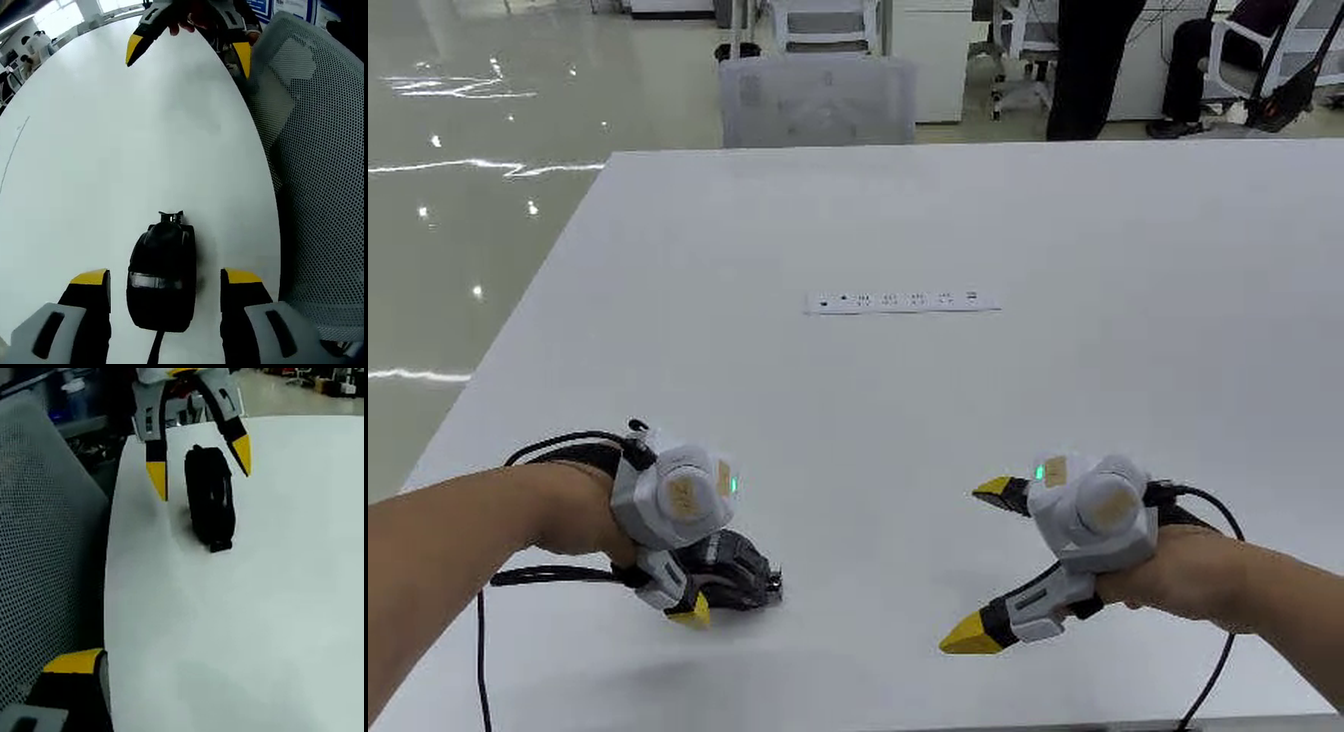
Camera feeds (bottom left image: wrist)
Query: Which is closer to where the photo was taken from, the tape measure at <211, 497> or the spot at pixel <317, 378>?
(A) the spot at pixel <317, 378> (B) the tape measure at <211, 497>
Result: (B)
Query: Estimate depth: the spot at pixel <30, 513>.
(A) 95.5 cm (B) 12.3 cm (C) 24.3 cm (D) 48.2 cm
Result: (C)
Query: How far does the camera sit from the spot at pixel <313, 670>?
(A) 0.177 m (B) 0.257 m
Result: (A)
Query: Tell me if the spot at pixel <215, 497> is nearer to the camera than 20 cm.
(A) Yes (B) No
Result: (B)
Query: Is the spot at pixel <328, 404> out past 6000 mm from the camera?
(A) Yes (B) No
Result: (B)
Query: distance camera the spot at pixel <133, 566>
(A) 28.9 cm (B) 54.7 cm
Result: (A)
